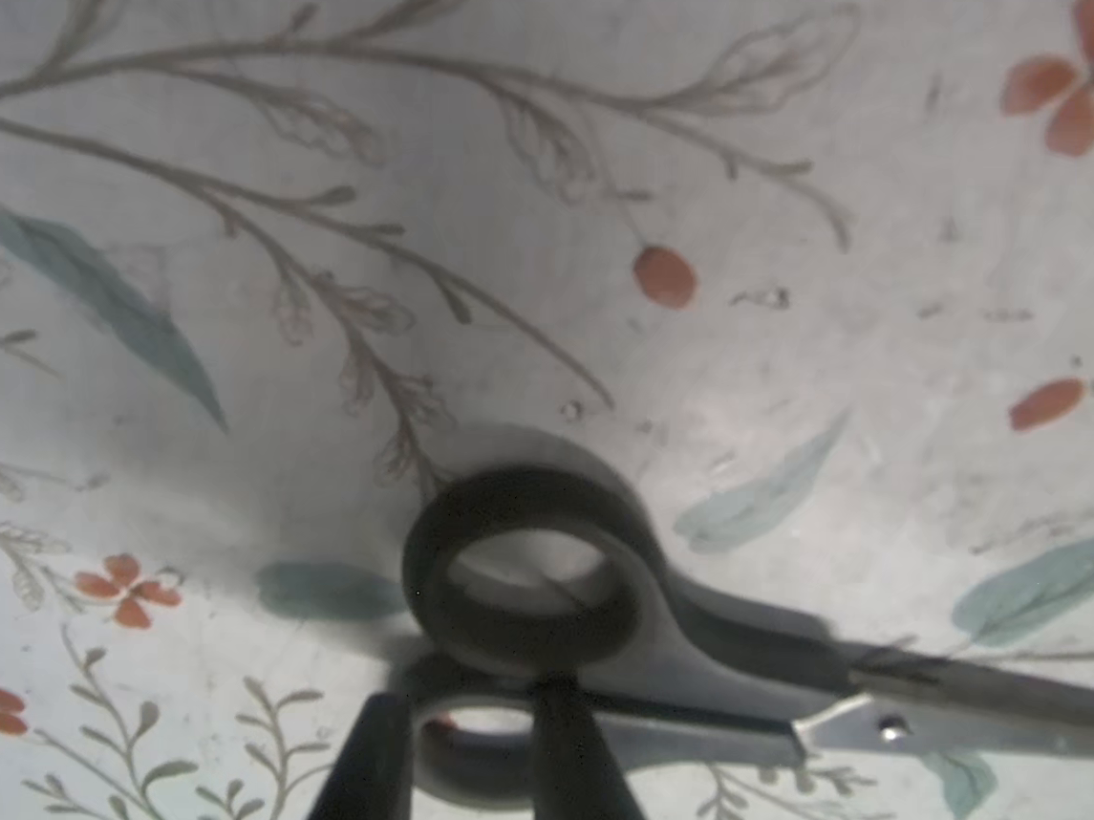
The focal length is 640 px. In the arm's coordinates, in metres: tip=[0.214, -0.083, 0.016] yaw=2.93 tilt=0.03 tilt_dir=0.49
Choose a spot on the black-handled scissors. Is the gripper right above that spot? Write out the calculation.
Black-handled scissors: pixel (702, 681)
Where the gripper would land: (464, 700)
Gap right in the picture ~ 0.035 m
Gap up in the picture ~ 0.005 m
Picture right, in the arm's axes = (cos(yaw), sin(yaw)) = (cos(2.93), sin(2.93)) = (-0.978, 0.210)
Picture up, in the arm's axes = (-sin(yaw), cos(yaw)) = (-0.210, -0.978)
Move = gap right * picture right + gap up * picture up = 0.035 * (-0.978, 0.210) + 0.005 * (-0.210, -0.978) = (-0.035, 0.002) m
Goal = tip + move = (0.214, -0.083) + (-0.035, 0.002) = (0.179, -0.081) m
Length of the move = sqrt((-0.035)**2 + 0.002**2) = 0.035 m
Lined up (within 0.02 m)? 0.035 >= 0.02, so no
